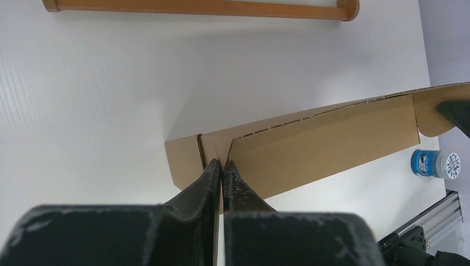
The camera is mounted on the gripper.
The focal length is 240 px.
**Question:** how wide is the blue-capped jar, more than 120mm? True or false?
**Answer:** false

